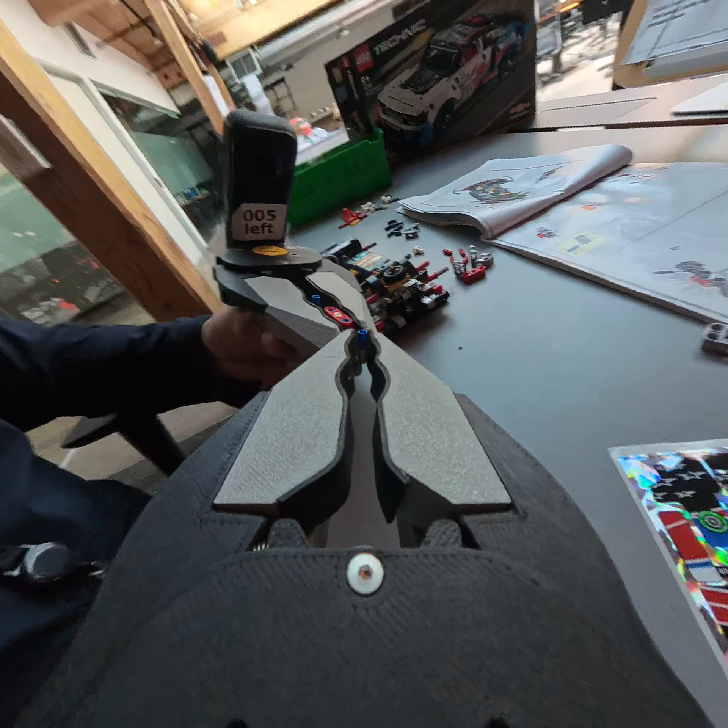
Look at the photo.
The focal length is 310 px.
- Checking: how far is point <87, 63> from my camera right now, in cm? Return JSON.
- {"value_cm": 393.6}
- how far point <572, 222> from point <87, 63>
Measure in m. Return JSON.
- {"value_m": 6.422}
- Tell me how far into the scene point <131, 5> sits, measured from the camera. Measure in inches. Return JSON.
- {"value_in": 170.3}
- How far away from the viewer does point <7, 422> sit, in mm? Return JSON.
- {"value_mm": 280}
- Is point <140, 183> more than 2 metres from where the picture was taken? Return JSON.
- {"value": true}
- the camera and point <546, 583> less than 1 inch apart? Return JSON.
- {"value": false}
